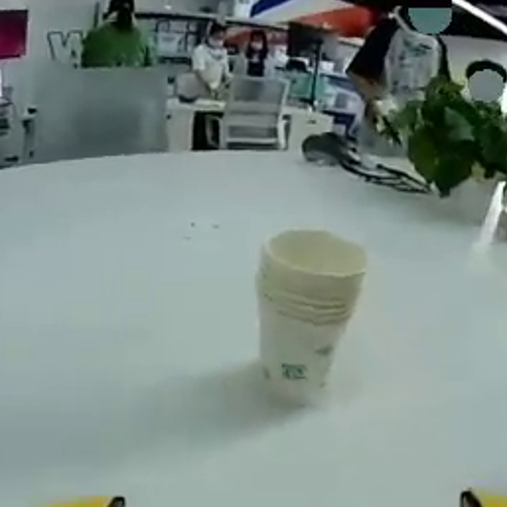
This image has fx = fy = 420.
Is the cup at pixel <310, 275> wider than what fits between fingers that open to 10 centimetres? Write 1 for yes and 0 for no.
0
Is the cup at pixel <310, 275> found to the left or right of the potted plant at pixel <460, 139> in this wrist-cam image?
left
In the image, is the cup at pixel <310, 275> up or down from the potted plant at pixel <460, 139>?
down
